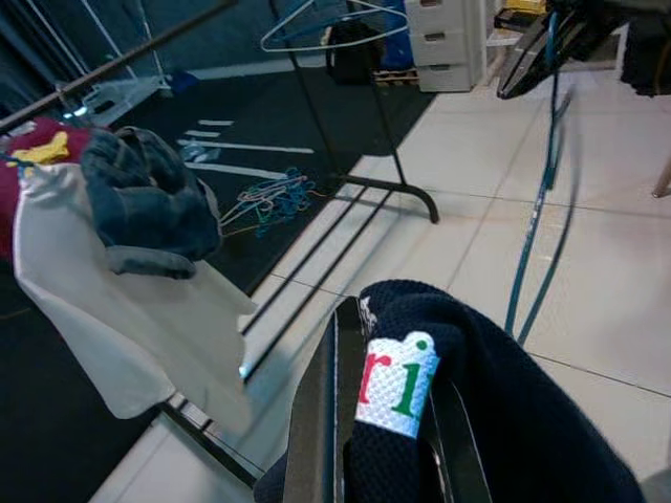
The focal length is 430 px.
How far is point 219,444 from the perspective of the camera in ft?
3.83

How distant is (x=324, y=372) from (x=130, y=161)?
2.574ft

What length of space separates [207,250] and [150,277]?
0.414 ft

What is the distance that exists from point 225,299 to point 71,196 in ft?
1.24

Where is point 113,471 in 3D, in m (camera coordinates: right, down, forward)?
(-0.638, 0.631, 1.200)

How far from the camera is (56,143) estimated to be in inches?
28.01

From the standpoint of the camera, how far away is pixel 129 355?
0.66 metres

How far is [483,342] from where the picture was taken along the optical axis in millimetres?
78

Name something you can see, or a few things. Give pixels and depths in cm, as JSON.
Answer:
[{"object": "white label", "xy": [396, 383], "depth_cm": 6.4}]

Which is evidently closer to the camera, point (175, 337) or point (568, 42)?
point (568, 42)

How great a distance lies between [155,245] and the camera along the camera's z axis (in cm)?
72.1

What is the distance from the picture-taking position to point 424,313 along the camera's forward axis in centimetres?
7.2

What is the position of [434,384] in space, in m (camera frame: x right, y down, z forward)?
(0.016, 0.022, 0.070)

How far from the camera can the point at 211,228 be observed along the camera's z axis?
87.0cm

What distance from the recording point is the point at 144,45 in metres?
0.75

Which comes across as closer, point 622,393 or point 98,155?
point 98,155

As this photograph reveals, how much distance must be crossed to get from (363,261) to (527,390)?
142.0 centimetres

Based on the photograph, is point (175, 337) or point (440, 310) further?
point (175, 337)
